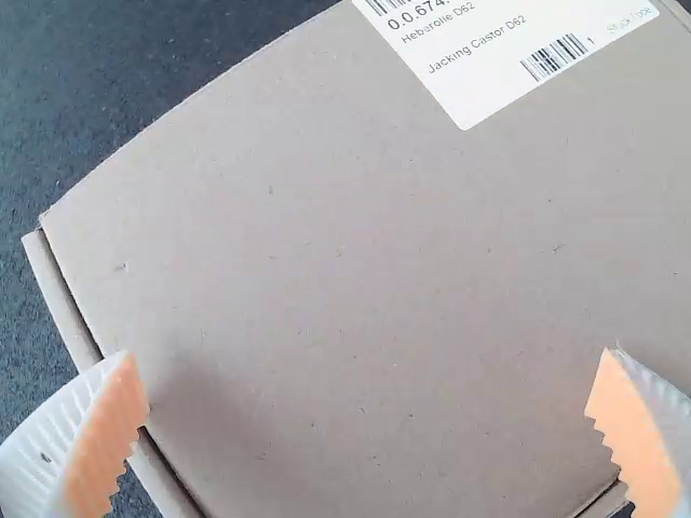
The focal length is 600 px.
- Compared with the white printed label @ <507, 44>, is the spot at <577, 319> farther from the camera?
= No.
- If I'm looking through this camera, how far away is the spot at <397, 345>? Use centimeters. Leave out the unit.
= 12.6
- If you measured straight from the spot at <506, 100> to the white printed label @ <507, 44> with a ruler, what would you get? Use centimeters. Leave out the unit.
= 1.8
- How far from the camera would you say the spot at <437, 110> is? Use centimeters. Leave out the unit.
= 14.0
